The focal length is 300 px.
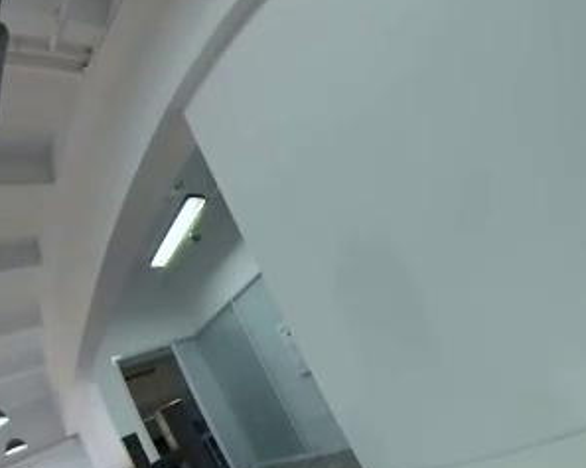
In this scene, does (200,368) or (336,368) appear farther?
(200,368)

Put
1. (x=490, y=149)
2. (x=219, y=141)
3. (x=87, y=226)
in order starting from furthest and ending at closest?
(x=87, y=226)
(x=219, y=141)
(x=490, y=149)

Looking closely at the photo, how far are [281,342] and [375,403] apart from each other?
3.42 m

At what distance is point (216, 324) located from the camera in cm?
469.0

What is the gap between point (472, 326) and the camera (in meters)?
0.51

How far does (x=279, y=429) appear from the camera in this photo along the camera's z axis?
3.94 m

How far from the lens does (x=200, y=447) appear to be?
1461 mm

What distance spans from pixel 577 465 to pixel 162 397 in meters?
5.50

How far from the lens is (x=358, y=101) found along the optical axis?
2.282ft

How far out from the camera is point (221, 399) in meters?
4.71

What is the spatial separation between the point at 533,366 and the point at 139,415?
4.85 m

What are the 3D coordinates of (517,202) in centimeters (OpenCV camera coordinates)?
(40.6, -8.3, 47.7)

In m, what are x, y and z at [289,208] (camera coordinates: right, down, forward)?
(-0.011, -0.069, 0.820)

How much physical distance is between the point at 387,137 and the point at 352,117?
10.5 centimetres

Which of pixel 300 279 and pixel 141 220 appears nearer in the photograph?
pixel 300 279

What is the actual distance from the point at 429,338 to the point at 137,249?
1749 mm

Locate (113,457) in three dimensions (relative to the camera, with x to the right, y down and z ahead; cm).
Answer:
(-324.6, 350.0, 373.5)

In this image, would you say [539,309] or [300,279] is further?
[300,279]

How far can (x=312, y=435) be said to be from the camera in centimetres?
356.5

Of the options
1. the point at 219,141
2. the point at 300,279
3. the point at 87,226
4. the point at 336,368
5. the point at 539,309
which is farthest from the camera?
the point at 87,226

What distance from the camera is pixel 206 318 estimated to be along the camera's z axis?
15.197 ft

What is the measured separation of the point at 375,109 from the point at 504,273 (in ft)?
1.45

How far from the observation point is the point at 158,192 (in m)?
1.48
